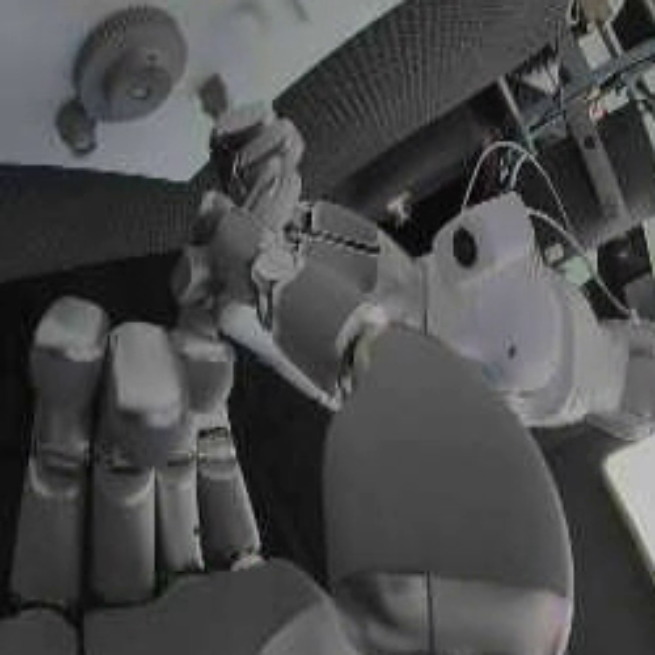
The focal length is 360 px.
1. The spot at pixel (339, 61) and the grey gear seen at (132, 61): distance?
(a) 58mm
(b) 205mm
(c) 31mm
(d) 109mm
(b) 205mm
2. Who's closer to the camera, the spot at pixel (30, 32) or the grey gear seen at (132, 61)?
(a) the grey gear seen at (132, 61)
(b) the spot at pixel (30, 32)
(b) the spot at pixel (30, 32)
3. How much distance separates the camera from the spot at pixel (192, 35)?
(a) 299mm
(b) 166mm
(b) 166mm
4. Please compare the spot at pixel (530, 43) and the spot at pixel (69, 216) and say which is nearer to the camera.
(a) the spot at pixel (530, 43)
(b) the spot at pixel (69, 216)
(b) the spot at pixel (69, 216)
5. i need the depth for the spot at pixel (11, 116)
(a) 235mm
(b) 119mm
(b) 119mm
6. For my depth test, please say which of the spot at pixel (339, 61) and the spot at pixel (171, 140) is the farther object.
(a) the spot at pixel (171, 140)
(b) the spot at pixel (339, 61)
(b) the spot at pixel (339, 61)
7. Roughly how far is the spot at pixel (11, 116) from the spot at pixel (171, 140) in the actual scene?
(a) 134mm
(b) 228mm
(a) 134mm
